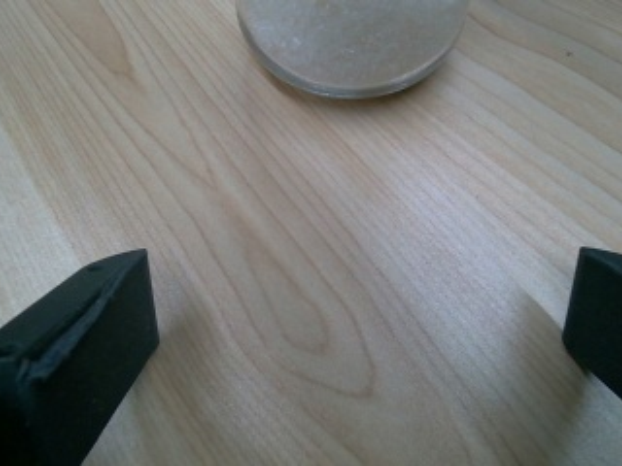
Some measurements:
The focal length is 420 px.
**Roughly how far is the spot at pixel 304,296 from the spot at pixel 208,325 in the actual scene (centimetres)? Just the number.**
2.8

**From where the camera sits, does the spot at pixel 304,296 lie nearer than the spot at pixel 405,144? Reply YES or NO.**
YES

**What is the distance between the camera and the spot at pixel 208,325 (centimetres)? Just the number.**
12.1

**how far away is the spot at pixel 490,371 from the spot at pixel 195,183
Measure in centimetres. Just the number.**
10.7

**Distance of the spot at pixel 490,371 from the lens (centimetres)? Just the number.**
11.4

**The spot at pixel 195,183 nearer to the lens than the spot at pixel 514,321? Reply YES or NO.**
NO

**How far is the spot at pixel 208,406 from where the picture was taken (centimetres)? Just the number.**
11.1

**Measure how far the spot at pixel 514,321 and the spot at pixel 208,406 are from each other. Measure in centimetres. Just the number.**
8.8

